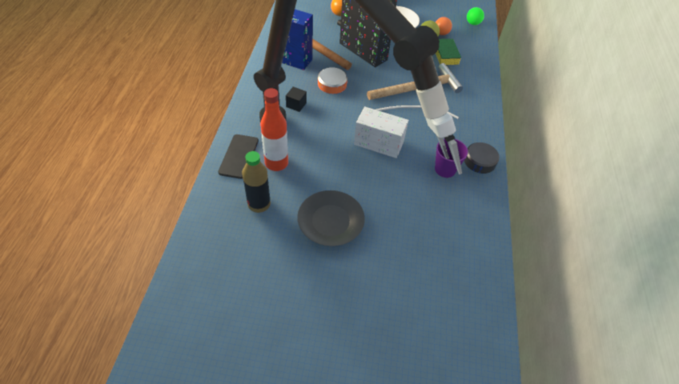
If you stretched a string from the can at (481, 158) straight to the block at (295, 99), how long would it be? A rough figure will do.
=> ~20 inches
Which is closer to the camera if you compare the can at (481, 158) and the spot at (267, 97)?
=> the spot at (267, 97)
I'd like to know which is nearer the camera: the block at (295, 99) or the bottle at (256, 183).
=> the bottle
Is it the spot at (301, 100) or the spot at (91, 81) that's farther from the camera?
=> the spot at (91, 81)
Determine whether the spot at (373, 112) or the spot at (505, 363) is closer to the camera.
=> the spot at (505, 363)
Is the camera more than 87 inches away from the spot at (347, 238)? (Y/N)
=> N
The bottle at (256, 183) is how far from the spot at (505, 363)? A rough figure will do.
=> ~25 inches
